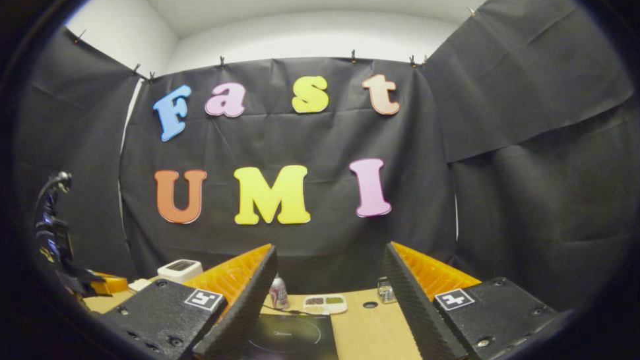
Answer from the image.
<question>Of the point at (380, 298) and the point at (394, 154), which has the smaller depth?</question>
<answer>The point at (380, 298).</answer>
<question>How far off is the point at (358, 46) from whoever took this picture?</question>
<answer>About 1655 mm.</answer>
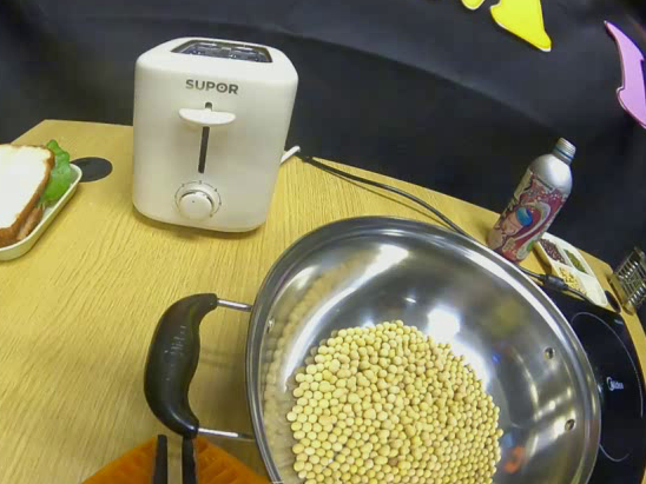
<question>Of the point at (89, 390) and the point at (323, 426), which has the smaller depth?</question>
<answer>The point at (89, 390).</answer>
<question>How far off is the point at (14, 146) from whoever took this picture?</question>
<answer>About 249 mm.</answer>
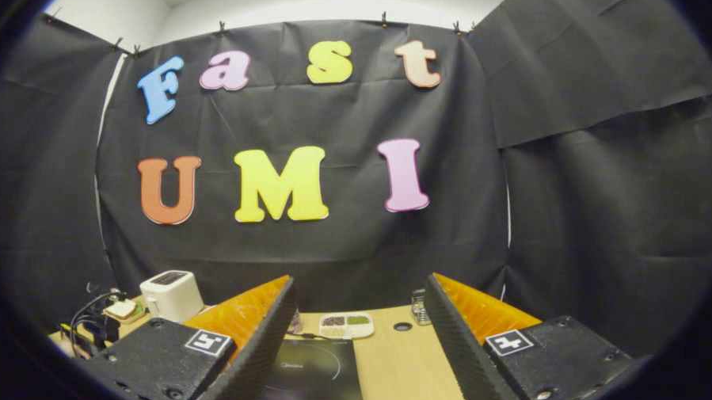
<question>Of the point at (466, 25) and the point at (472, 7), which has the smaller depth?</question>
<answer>The point at (466, 25).</answer>
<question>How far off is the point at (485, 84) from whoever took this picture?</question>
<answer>About 972 mm.</answer>
